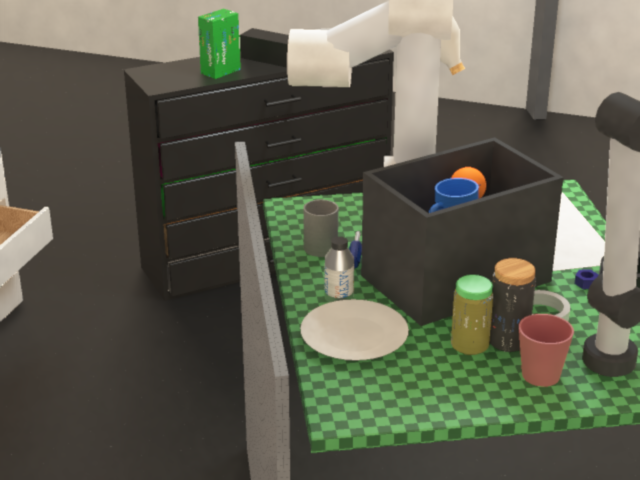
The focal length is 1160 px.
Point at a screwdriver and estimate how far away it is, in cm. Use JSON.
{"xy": [356, 249], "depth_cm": 225.8}
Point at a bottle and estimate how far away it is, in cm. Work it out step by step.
Location: (339, 271)
Edge pixels: (339, 236), (339, 300)
Span in the image = 300 - 236 = 64 px
Physical span ≈ 12.0 cm
Distance from the camera = focal length · physical span / span in the image = 1160 · 12.0 / 64 = 217.5 cm
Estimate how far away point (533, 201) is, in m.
2.079
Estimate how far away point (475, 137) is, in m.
4.423
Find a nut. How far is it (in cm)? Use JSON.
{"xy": [585, 278], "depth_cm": 217.4}
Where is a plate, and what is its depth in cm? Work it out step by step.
Location: (354, 329)
Edge pixels: (301, 330), (407, 330)
Span in the image = 407 - 301 = 106 px
Physical span ≈ 18.6 cm
Distance from the camera = focal length · physical span / span in the image = 1160 · 18.6 / 106 = 203.5 cm
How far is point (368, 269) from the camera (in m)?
2.186
